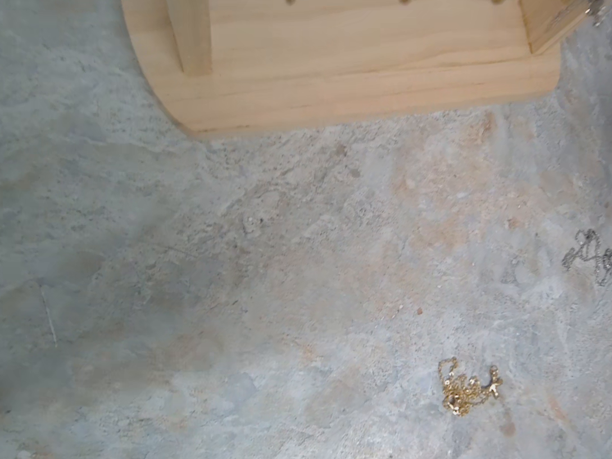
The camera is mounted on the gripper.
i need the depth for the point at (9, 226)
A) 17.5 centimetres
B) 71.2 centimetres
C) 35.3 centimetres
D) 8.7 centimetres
A) 17.5 centimetres
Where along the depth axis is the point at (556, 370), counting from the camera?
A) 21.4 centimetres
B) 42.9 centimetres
A) 21.4 centimetres
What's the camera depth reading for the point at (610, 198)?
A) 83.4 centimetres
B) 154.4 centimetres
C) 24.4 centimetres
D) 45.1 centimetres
C) 24.4 centimetres
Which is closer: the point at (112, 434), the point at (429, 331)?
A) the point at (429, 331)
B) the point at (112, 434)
B) the point at (112, 434)
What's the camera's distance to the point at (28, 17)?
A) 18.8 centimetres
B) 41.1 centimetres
A) 18.8 centimetres
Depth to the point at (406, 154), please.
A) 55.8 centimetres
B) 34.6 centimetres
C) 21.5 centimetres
C) 21.5 centimetres
